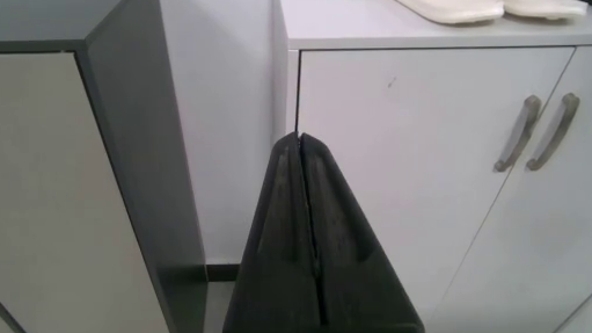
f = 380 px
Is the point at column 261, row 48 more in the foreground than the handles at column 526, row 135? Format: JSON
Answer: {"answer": false}
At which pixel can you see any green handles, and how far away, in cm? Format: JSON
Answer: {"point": null, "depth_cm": null}
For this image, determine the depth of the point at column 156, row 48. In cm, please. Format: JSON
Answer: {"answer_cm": 52.9}
